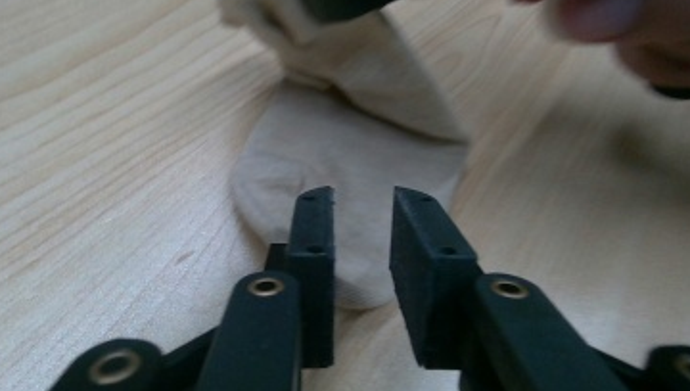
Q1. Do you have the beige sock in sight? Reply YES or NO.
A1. YES

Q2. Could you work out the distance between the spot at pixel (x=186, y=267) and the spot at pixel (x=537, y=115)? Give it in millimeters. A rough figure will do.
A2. The 3D distance between the spot at pixel (x=186, y=267) and the spot at pixel (x=537, y=115) comes to 162 mm.

